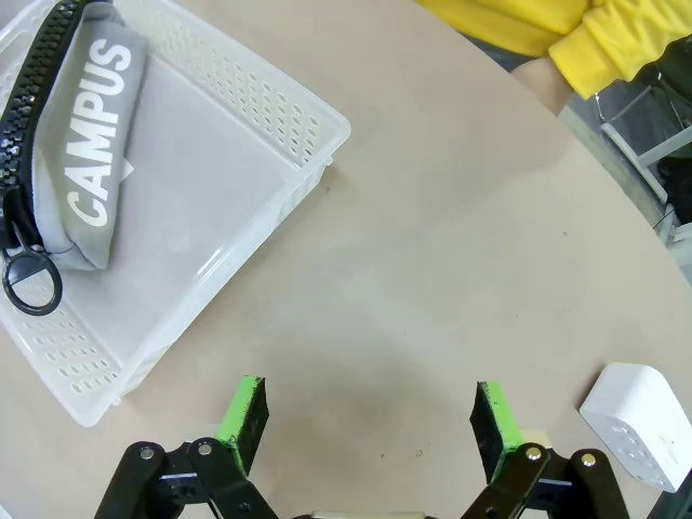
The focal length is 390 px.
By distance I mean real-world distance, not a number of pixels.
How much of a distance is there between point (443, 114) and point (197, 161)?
7.73 inches

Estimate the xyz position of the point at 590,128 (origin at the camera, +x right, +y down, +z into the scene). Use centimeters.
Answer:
(104.1, -59.2, 137.6)

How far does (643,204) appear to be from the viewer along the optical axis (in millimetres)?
1354

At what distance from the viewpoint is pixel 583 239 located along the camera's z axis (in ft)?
0.973

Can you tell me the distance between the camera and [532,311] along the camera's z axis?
279 millimetres

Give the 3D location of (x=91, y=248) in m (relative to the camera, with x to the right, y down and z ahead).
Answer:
(-0.166, -0.012, 0.218)

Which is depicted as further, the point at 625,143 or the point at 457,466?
the point at 625,143

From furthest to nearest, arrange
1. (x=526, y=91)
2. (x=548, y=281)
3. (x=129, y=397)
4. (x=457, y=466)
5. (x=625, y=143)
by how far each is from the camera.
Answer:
(x=625, y=143) → (x=526, y=91) → (x=548, y=281) → (x=457, y=466) → (x=129, y=397)

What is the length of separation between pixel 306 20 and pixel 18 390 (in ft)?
1.281

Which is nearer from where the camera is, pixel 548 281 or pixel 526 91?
pixel 548 281

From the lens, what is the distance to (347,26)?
0.302m

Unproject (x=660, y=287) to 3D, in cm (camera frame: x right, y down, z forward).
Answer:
(31.4, 2.0, 30.4)

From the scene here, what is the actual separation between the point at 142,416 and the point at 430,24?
406mm

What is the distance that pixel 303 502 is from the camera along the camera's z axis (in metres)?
0.234

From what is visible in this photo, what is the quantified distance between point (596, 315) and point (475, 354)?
12.4cm

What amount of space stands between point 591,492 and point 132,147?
325 millimetres

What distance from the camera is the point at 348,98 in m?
0.288

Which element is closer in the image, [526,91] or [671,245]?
[526,91]

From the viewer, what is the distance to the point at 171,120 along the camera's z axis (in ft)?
0.870

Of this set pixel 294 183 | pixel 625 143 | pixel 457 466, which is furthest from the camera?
pixel 625 143

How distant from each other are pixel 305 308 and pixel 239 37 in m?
0.235

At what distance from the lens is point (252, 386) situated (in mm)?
126

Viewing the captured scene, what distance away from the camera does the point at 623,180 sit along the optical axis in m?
1.355
